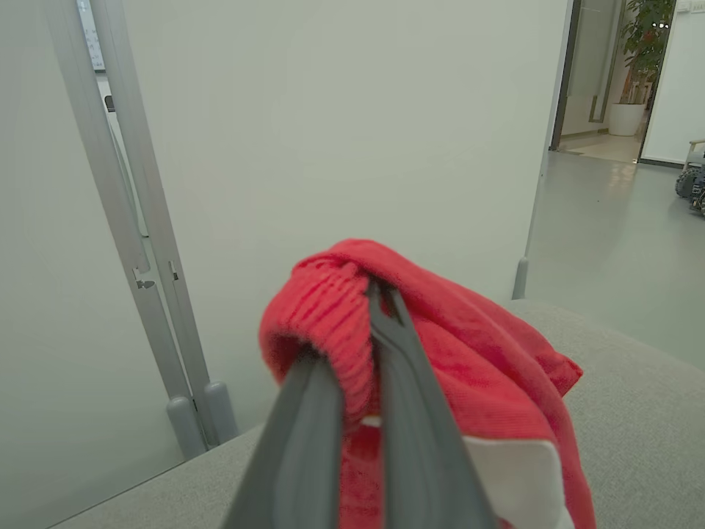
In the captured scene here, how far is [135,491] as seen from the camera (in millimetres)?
382

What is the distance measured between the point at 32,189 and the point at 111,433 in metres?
0.425

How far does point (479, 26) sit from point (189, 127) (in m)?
0.620

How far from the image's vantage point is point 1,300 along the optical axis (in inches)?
18.07

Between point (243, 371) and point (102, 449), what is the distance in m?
0.264

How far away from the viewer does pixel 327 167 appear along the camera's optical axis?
25.62 inches

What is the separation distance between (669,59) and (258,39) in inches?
177.54

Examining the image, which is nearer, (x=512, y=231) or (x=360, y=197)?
(x=360, y=197)

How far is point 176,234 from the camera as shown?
553 millimetres

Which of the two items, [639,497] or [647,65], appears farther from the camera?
[647,65]

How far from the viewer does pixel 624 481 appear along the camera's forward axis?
36.8cm

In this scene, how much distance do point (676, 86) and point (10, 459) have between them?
4.946 meters

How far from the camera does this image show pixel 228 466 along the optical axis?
1.344 ft

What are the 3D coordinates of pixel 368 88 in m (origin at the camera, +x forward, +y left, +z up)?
(0.639, -0.029, 0.320)

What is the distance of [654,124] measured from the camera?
3495 millimetres

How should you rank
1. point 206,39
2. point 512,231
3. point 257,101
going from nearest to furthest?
1. point 206,39
2. point 257,101
3. point 512,231

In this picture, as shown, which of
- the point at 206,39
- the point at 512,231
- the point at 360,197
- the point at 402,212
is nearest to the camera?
the point at 206,39

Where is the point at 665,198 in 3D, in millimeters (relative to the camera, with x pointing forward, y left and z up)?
(3040, -2724, 578)

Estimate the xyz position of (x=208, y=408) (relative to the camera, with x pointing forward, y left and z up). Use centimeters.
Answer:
(70.0, 28.0, -27.9)

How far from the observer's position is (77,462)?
0.595 m

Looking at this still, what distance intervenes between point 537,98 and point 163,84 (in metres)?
0.863

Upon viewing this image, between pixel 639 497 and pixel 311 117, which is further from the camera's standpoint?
pixel 311 117

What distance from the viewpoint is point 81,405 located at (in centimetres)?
56.7
